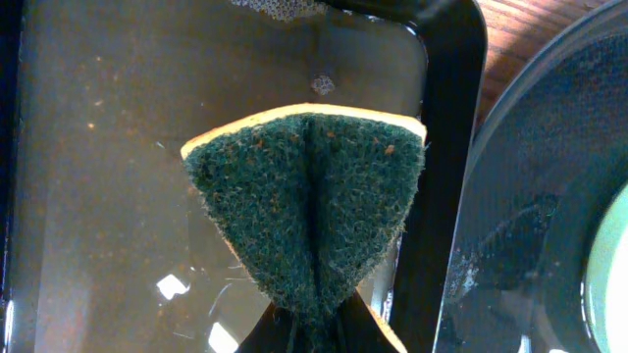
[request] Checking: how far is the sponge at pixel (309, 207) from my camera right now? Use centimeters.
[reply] 7.4 centimeters.
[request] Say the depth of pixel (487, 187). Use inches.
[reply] 7.1 inches.
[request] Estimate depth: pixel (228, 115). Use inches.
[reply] 5.7 inches.
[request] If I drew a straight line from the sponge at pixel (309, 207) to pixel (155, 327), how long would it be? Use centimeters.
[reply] 12.4 centimeters.
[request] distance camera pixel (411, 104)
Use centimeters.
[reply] 16.3 centimeters.
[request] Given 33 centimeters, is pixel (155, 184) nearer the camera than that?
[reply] Yes.
